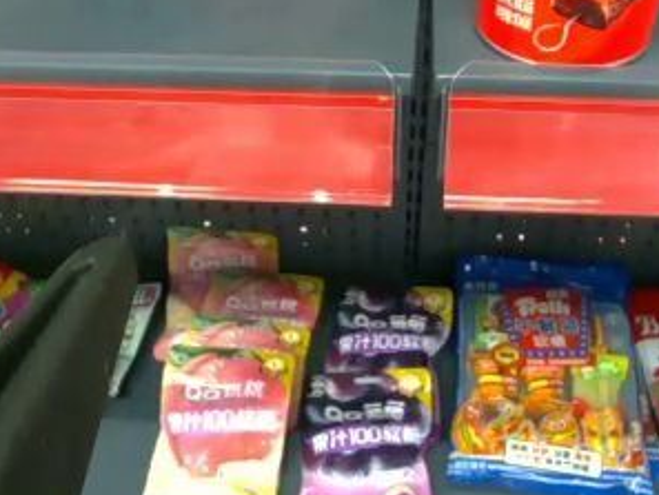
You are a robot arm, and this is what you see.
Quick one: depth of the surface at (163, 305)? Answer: roughly 71.7 centimeters
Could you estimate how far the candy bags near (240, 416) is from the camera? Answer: roughly 58.9 centimeters
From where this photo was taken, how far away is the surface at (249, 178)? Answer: roughly 26.5 centimeters
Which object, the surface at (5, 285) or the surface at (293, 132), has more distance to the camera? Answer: the surface at (5, 285)
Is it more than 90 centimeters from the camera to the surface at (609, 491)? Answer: no
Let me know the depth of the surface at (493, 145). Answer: roughly 25.1 centimeters
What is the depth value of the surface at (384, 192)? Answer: roughly 26.0 centimeters
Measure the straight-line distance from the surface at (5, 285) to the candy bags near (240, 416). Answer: roughly 30.5 centimeters
